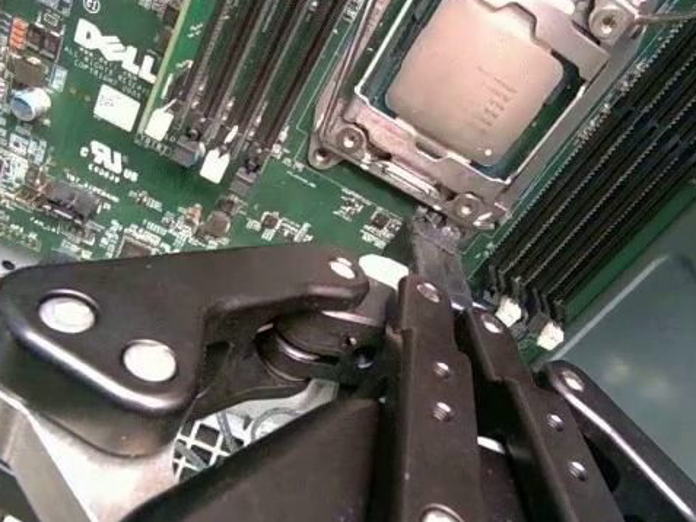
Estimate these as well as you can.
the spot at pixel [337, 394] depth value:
11.8 cm
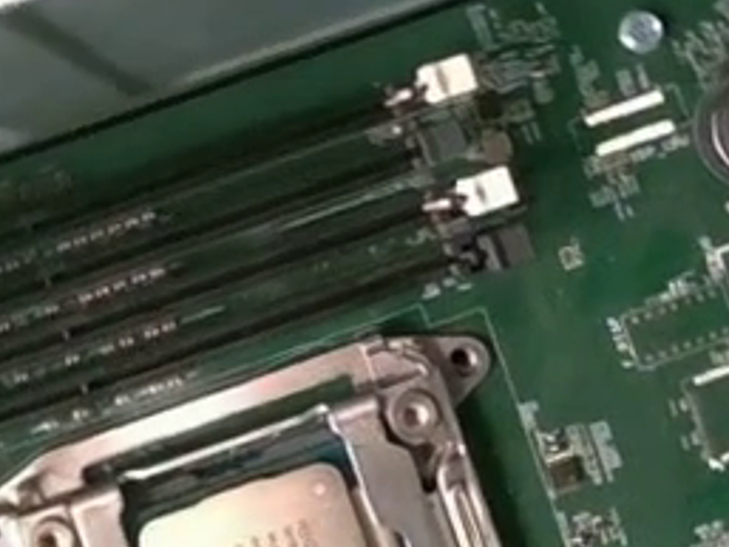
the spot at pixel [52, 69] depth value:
14.4 cm
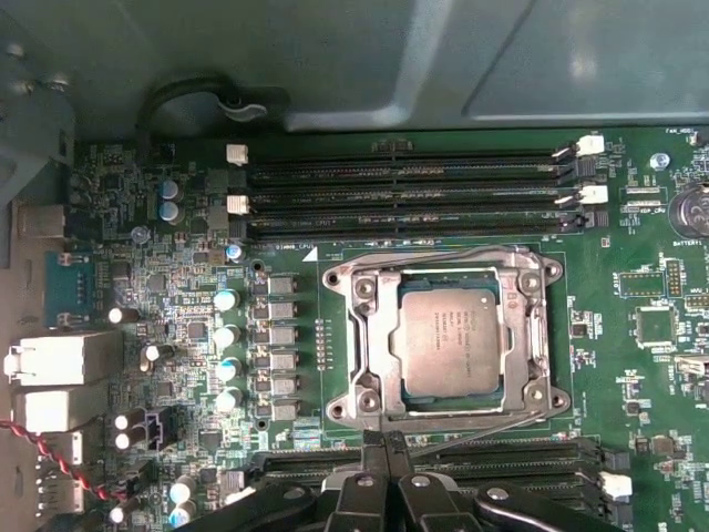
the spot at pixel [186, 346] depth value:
18.4 cm
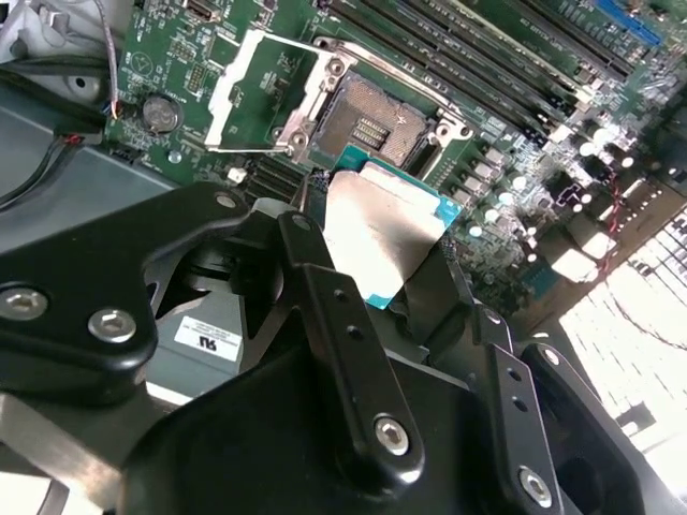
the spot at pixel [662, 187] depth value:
24.4 cm
